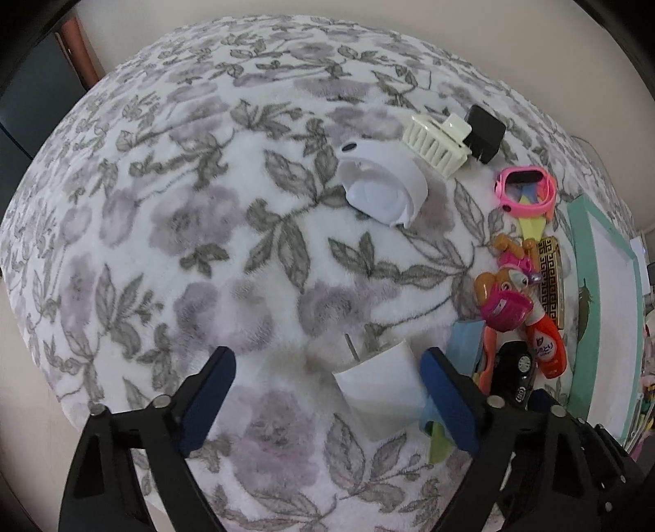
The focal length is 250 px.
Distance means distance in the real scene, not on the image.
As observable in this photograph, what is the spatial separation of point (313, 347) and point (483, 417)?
0.097 meters

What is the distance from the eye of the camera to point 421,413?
0.106 meters

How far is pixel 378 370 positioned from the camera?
0.113m

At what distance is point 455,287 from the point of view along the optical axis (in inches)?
6.02

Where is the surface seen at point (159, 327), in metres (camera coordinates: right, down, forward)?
(-0.108, 0.030, 0.135)

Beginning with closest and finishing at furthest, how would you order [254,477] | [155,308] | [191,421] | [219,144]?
[191,421] < [254,477] < [155,308] < [219,144]

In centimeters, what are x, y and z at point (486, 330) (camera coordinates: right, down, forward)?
(9.0, 2.7, 11.9)

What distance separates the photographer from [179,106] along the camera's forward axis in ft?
0.614

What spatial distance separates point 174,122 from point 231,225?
15.5 centimetres

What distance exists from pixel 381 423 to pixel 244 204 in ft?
0.511

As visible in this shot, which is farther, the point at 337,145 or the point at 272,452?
the point at 337,145

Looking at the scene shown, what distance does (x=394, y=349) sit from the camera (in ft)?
0.383

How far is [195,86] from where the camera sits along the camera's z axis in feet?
0.652

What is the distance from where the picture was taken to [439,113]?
0.640 feet

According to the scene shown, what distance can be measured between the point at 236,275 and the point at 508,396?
0.593 feet

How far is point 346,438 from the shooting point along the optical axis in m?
0.126
